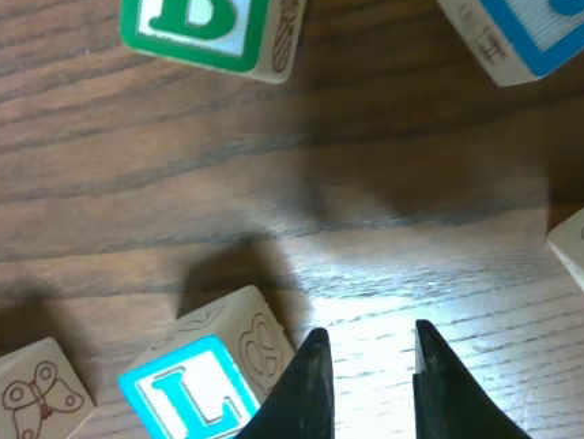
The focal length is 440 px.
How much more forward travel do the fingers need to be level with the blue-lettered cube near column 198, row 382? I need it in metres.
0.006 m
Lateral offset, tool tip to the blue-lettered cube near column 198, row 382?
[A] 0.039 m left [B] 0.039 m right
[A] 0.039 m left
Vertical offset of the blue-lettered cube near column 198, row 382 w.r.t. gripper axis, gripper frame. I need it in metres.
0.012 m down
